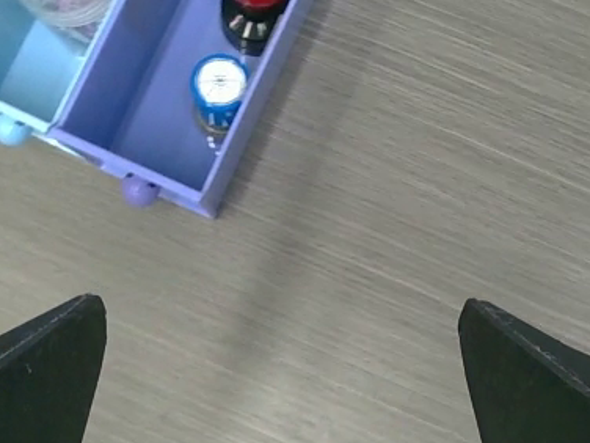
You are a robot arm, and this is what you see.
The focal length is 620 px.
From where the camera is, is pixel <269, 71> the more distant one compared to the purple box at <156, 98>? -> No.
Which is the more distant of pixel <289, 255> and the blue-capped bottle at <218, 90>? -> Pixel <289, 255>.
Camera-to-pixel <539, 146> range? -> About 0.350 m.
